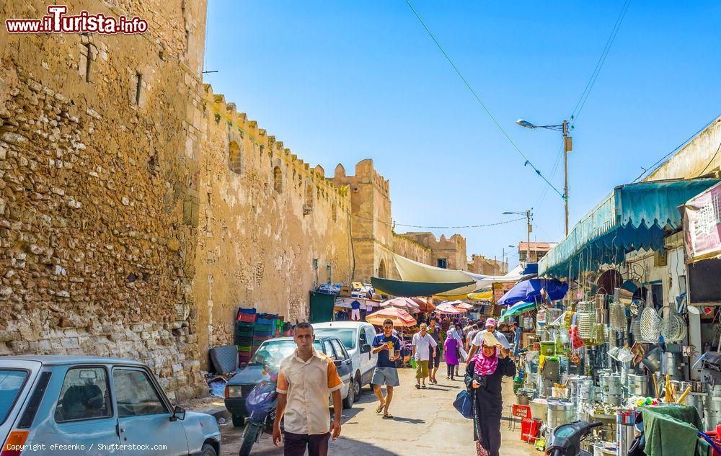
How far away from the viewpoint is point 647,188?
5.56 metres

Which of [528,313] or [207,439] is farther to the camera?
[528,313]

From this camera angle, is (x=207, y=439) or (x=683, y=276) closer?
(x=207, y=439)

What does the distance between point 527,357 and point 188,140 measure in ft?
24.8

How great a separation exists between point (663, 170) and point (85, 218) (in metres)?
8.40

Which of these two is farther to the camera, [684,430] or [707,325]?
[707,325]

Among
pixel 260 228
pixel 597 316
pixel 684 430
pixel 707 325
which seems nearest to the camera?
pixel 684 430

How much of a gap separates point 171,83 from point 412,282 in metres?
15.4

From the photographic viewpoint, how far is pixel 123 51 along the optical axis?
31.3ft

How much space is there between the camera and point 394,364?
9.92 meters

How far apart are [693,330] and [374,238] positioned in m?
22.8

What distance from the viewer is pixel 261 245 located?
17688mm

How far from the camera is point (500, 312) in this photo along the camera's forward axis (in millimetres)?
25578

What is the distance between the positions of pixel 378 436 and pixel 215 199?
8672mm

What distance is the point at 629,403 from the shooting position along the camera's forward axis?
5492 mm

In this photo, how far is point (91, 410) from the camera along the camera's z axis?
3867 mm

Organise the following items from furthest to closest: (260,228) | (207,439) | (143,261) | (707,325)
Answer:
(260,228) → (143,261) → (707,325) → (207,439)

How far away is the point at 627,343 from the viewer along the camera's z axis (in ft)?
25.6

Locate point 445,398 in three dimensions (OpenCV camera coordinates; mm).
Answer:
(1685, 3400, 11852)

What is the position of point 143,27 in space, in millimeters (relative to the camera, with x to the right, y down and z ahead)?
(-3638, -3366, 9969)

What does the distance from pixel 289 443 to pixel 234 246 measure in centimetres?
1172

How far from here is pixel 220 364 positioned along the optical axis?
13.9 metres

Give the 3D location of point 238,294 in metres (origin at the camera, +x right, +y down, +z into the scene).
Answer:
(-3.26, 1.77, 15.90)
